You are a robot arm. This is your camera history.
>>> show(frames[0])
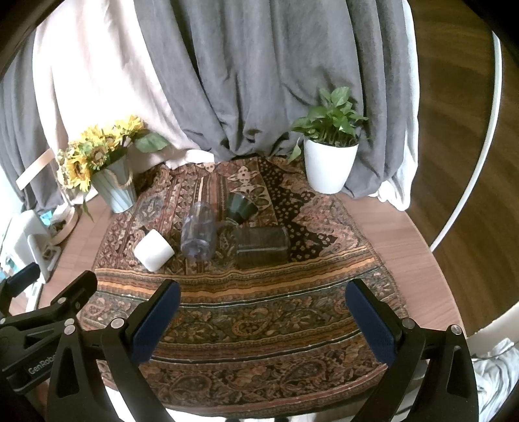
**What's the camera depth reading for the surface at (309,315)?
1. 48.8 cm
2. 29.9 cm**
2. 29.9 cm

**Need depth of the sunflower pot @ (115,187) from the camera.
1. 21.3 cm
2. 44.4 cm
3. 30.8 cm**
2. 44.4 cm

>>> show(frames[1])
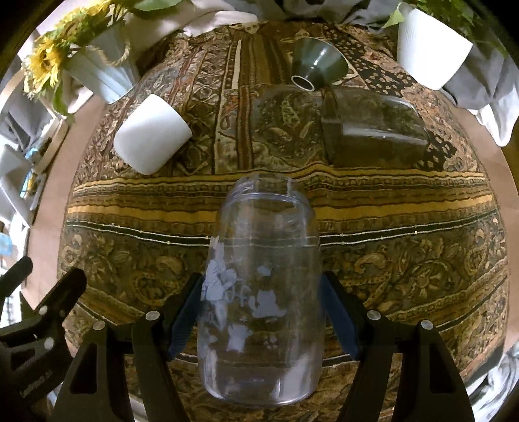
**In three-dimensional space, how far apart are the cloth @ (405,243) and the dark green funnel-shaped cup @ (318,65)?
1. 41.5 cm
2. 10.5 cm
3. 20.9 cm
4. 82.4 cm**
3. 20.9 cm

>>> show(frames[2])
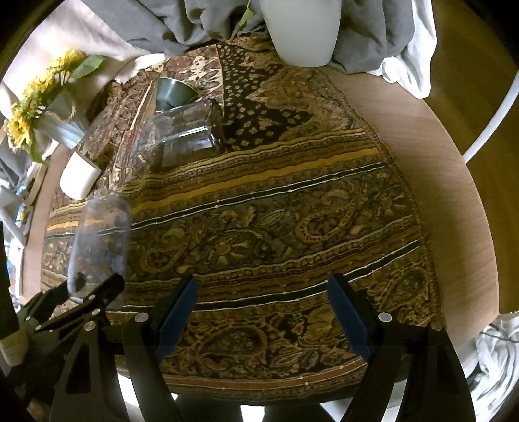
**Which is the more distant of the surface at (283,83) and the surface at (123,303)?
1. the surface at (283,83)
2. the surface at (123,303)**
1. the surface at (283,83)

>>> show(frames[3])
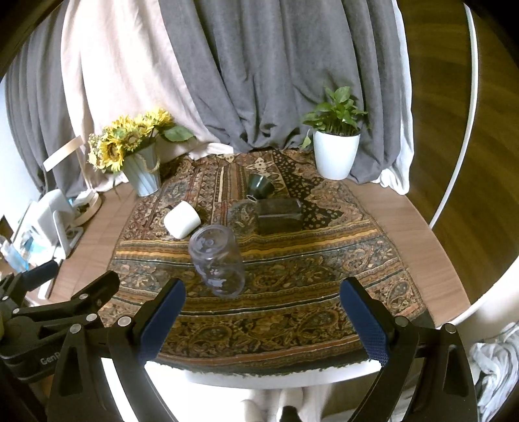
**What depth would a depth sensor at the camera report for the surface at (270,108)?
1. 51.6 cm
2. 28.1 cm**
1. 51.6 cm

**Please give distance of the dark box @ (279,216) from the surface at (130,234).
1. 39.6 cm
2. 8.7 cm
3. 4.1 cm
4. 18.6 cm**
1. 39.6 cm

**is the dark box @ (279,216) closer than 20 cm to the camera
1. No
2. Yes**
1. No

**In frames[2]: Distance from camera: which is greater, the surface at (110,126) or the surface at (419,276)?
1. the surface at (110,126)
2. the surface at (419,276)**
1. the surface at (110,126)

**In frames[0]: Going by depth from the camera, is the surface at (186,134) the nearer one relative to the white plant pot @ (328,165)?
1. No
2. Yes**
1. No

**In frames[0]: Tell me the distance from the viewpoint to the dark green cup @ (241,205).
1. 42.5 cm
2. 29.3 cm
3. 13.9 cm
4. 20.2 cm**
1. 42.5 cm

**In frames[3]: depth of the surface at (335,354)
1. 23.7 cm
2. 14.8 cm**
1. 23.7 cm

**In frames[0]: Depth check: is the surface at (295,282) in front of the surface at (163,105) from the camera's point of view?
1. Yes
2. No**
1. Yes

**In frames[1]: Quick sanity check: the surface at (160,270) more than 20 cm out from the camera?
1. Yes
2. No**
2. No

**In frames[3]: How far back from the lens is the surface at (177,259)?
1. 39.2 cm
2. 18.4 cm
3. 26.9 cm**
1. 39.2 cm

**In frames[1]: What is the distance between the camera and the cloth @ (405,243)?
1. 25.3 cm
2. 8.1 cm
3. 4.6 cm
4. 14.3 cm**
4. 14.3 cm

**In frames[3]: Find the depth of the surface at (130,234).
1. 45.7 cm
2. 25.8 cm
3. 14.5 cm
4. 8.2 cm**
1. 45.7 cm

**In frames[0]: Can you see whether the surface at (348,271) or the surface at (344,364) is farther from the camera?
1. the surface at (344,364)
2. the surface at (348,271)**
2. the surface at (348,271)

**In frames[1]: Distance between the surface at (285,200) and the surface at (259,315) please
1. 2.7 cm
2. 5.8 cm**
2. 5.8 cm

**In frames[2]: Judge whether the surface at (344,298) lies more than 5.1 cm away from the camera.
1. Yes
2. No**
1. Yes

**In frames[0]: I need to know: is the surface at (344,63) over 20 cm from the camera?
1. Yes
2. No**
1. Yes

